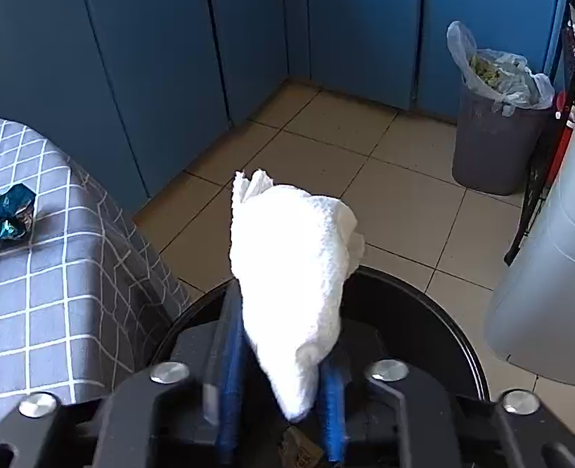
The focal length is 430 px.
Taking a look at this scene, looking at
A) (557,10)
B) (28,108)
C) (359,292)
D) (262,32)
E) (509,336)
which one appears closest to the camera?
(359,292)

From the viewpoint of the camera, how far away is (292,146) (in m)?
1.281

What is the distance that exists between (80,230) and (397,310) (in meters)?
0.230

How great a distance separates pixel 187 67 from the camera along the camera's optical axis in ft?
3.361

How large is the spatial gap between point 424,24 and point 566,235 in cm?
80.2

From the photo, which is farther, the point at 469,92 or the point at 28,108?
the point at 469,92

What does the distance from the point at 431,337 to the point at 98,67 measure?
812 mm

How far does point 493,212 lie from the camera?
105.8 centimetres

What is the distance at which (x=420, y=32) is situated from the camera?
1109 millimetres

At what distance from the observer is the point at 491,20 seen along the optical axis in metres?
0.972

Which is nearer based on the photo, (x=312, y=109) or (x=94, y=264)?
(x=94, y=264)

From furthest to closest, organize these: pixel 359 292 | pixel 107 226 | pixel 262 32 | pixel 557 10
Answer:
pixel 262 32 > pixel 557 10 > pixel 359 292 > pixel 107 226

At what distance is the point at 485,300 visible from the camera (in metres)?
0.890

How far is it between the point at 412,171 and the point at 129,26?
0.835 metres

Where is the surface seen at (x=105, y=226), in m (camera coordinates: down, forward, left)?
(-0.003, 0.277, 0.124)

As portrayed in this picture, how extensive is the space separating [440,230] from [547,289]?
42.6 centimetres

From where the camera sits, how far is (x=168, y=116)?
104.0 cm

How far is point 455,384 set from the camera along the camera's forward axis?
0.898 ft

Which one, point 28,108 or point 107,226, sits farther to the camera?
point 28,108

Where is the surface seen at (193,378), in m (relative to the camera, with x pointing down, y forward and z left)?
(0.028, 0.080, 0.018)

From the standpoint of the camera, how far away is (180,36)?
0.955 m

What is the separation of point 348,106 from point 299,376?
141.7 centimetres

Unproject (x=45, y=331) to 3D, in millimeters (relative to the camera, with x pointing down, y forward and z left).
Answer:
(58, 210, 133)
